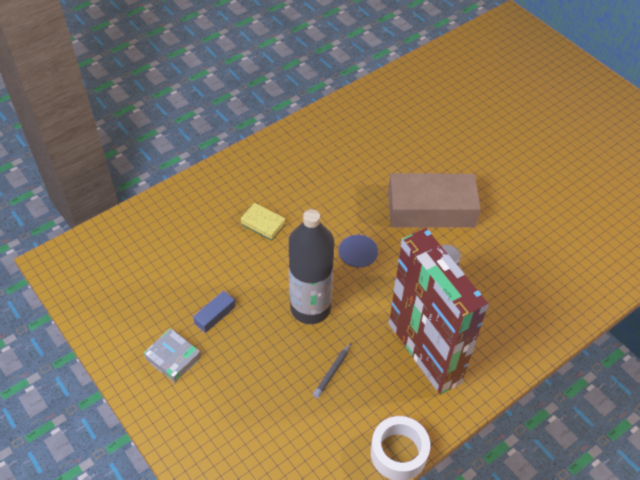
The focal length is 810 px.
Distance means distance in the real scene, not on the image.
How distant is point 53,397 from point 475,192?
1547 mm

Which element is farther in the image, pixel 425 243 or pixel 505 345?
pixel 505 345

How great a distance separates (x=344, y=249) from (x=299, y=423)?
425mm

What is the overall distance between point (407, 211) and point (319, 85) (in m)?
1.78

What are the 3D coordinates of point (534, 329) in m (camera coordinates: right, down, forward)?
(0.450, 0.188, 1.705)

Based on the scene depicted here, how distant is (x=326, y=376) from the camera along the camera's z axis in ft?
5.30

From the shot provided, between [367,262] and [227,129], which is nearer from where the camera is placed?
[367,262]

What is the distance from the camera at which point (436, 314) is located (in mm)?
1468

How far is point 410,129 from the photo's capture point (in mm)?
2050

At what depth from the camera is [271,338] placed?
1.68m

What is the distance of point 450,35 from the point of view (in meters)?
2.27

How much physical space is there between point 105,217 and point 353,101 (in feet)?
2.29

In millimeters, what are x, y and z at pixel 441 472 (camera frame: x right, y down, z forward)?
(369, 706, 2465)

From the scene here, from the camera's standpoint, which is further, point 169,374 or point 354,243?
point 354,243

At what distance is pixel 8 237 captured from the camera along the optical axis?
9.756ft

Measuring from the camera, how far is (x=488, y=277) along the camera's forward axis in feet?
5.85

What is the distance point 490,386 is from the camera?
5.328 ft
